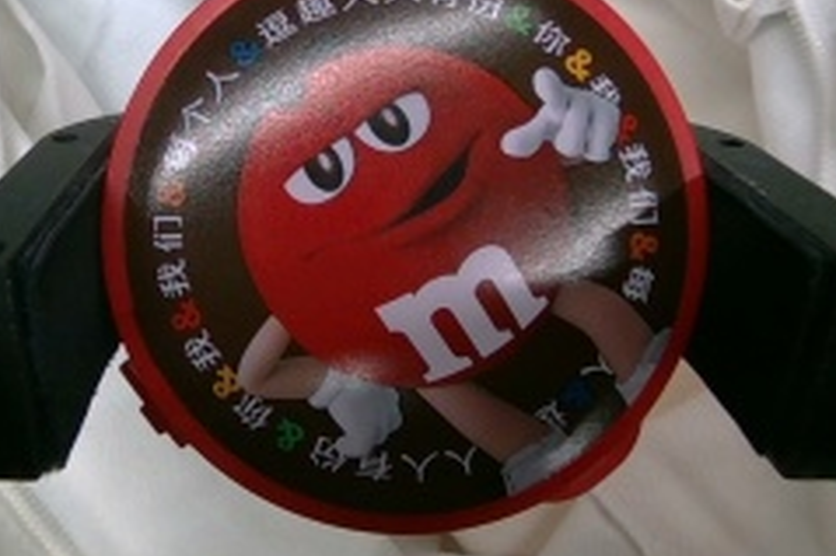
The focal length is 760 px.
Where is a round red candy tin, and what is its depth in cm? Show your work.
Position in the image: (404, 215)
Edge pixels: (106, 229), (704, 229)
Apparent span = 704 - 106 = 598 px
Actual span ≈ 6.5 cm
Depth = focal length · actual span / apparent span = 760 · 6.5 / 598 = 8.3 cm
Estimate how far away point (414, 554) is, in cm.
18.0
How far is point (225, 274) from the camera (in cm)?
8.2
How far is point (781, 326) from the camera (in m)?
0.075
